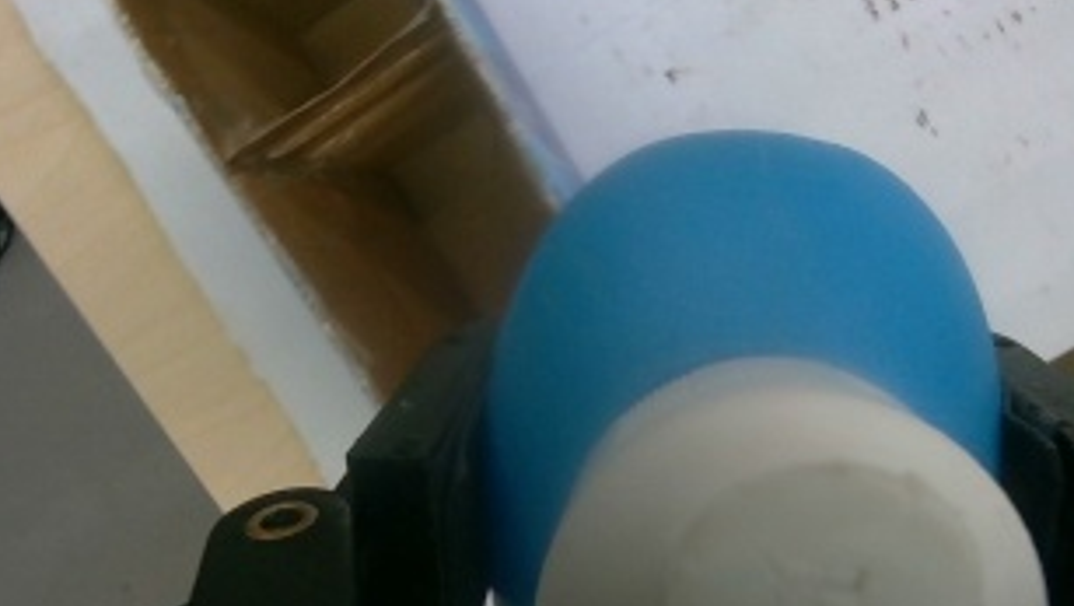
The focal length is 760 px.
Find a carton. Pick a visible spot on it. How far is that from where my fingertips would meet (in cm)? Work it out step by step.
Where the fingertips would meet: at (713, 363), depth ≈ 11.2 cm
Carton: at (281, 12), depth ≈ 38.8 cm
Forward = object depth − fingertip depth = 38.8 − 11.2 = 27.6 cm
Right of the fingertips ≈ -19.6 cm
Down from the fingertips ≈ -16.4 cm
Straight-line distance = √(forward² + right² + down²) = √(27.6² + (-19.6)² + (-16.4)²) = 37.6 cm
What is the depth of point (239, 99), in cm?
31.4
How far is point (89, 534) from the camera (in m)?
1.10
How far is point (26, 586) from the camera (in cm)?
111.9
